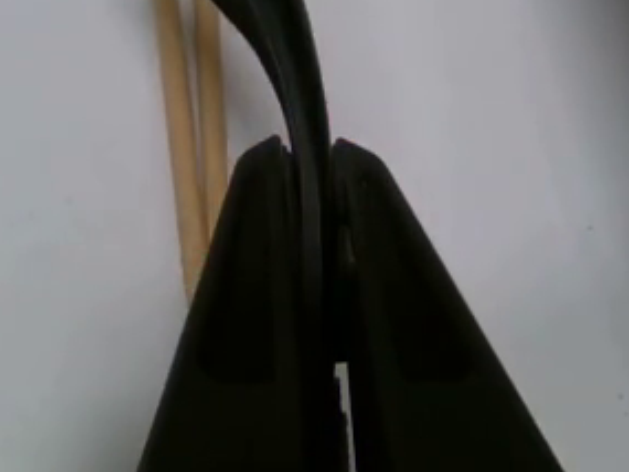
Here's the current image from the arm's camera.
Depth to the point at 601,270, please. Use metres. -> 0.199 metres.
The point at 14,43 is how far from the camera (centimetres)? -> 16.8 centimetres.
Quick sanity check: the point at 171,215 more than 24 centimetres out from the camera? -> Nope.
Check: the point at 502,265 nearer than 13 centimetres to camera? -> Nope.
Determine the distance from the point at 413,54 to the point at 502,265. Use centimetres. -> 6.2 centimetres.
